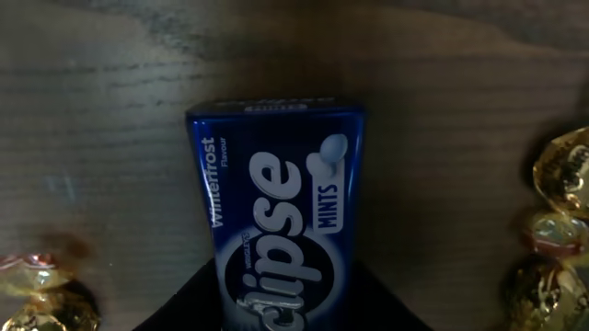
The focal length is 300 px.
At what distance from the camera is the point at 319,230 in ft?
0.229

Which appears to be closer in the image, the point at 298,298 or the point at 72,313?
the point at 298,298

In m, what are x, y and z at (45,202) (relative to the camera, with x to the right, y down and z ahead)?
(-0.076, 0.011, 0.092)

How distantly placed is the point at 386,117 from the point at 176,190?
0.067 metres

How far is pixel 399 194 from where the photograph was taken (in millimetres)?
96

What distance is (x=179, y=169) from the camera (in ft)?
0.296

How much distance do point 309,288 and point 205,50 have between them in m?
0.067

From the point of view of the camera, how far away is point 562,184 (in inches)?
3.40

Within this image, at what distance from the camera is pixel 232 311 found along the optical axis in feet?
0.247

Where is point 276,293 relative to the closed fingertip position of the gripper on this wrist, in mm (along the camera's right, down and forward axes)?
(-4, 0, -26)

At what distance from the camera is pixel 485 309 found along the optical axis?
0.113 metres

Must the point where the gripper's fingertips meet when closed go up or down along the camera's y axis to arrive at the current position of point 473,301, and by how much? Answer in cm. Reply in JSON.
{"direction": "down", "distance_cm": 1.9}

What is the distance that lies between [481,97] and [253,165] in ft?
0.232

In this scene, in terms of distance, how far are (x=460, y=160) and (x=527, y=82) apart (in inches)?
1.13

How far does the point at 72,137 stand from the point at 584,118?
0.500ft

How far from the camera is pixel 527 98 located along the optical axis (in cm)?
8.9

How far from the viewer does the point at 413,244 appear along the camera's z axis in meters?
0.102

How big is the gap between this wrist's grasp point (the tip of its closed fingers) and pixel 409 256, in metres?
0.040

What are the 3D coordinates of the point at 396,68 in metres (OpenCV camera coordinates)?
(0.029, -0.028, 0.084)

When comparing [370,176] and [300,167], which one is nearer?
[300,167]

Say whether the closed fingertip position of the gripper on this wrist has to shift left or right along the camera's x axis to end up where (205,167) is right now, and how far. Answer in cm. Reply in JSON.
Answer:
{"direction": "left", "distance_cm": 1.9}

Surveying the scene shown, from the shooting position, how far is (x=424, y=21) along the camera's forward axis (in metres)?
0.081

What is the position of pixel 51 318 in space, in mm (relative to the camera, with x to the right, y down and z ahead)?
(-73, 45, 91)

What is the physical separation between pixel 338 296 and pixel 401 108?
0.055 m

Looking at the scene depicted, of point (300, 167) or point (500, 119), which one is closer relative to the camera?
point (300, 167)
